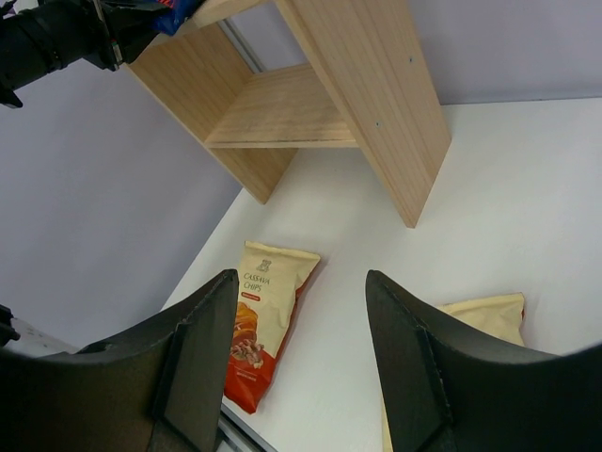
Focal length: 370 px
Who's farther from the camera here, the point at (435, 41) or the shelf side panel @ (368, 85)? Tell me briefly. Probably the point at (435, 41).
Tell me the distance between the camera and the point at (498, 376). Give it in metres. Round it. Tell me briefly. Roughly 0.05 m.
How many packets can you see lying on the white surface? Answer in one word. Two
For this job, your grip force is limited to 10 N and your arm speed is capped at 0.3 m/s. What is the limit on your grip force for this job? My grip force is limited to 10 N.
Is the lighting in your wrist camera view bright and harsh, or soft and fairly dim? The lighting is soft and fairly dim.
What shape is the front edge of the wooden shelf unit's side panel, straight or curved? The front edge of the side panel is straight.
What's the distance to the point at (295, 388) from the camera position, in metres? Round it. Tell me briefly. Roughly 0.58 m from the viewpoint.
